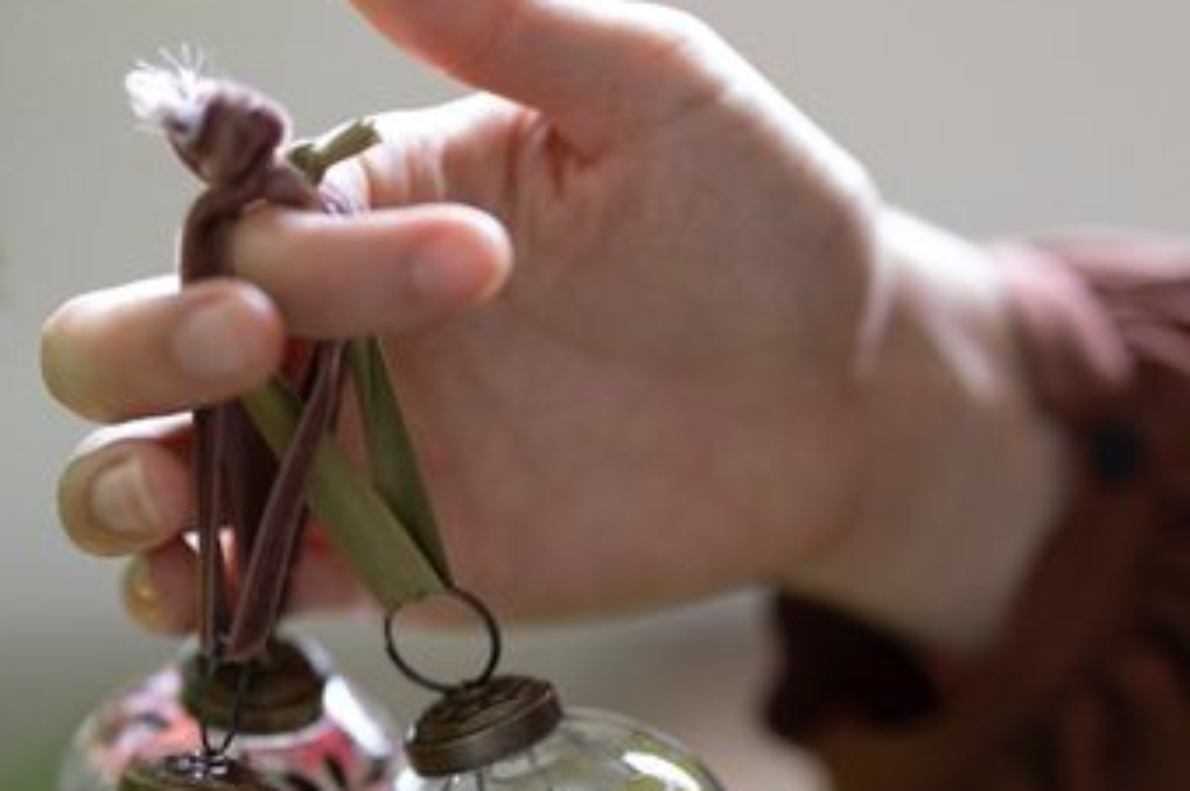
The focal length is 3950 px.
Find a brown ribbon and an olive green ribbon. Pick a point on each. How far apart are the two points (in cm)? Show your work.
Brown ribbon: at (222, 428), depth ≈ 63.6 cm
Olive green ribbon: at (393, 463), depth ≈ 64.4 cm
Difference in the image plane ≈ 2.8 cm
Depth difference = 64.4 − 63.6 = 0.8 cm
Straight-line distance = √(difference in the image plane² + depth difference²) = √(2.8² + 0.8²) = 2.9 cm
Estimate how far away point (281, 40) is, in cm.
82.2
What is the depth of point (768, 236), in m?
0.797
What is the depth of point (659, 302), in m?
0.806
